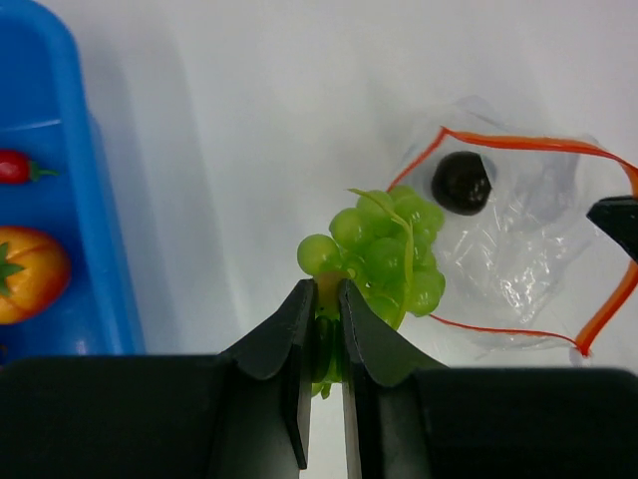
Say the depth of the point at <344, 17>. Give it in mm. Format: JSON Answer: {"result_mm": 424}
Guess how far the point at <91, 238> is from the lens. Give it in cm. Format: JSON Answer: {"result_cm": 25}
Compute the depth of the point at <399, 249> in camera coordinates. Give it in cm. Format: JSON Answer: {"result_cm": 17}
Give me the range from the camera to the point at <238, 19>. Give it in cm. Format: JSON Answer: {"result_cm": 41}
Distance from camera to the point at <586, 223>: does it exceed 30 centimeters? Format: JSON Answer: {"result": true}
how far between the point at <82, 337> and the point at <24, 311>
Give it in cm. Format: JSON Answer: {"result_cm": 6}
